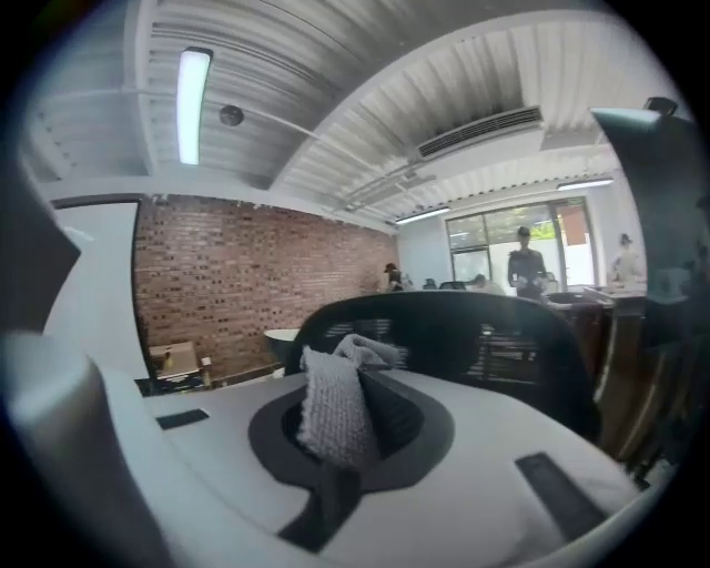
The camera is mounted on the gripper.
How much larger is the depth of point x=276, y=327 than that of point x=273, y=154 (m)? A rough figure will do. 0.6 m
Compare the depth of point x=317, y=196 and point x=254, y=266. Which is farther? point x=317, y=196
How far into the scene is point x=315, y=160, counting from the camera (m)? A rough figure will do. 2.0 m
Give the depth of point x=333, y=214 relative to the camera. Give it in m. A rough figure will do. 3.1 m
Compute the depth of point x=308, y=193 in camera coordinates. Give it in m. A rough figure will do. 2.7 m
